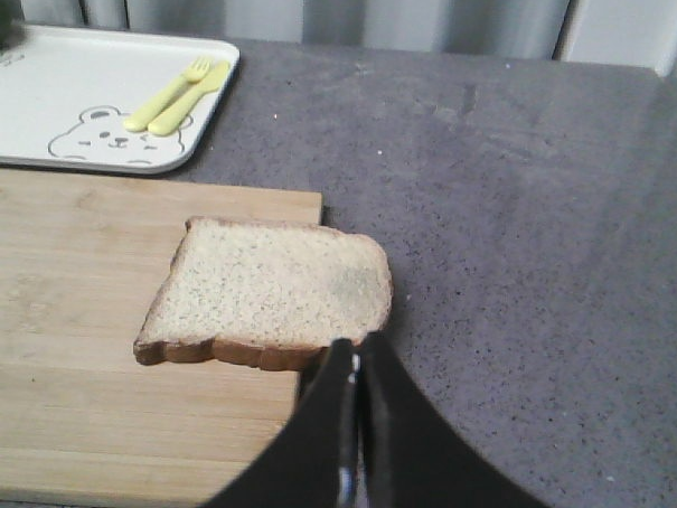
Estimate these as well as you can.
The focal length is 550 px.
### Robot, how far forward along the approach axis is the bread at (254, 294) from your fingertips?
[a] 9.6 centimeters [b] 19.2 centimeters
b

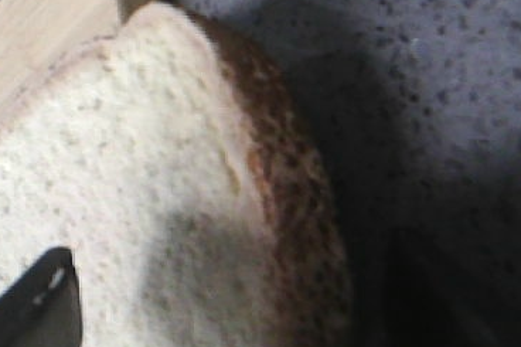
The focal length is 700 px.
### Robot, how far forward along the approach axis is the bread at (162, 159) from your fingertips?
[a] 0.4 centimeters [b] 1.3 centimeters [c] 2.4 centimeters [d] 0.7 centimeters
c

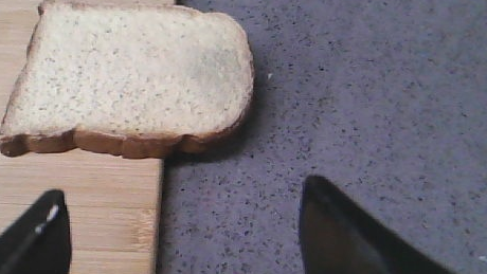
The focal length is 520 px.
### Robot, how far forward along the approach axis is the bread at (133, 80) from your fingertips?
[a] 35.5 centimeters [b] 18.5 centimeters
b

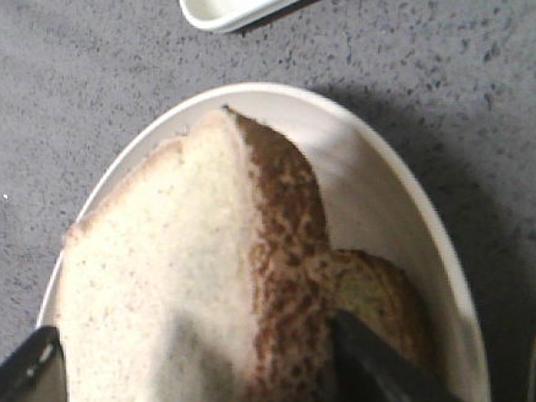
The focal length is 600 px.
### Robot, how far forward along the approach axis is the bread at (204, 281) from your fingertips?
0.8 centimeters

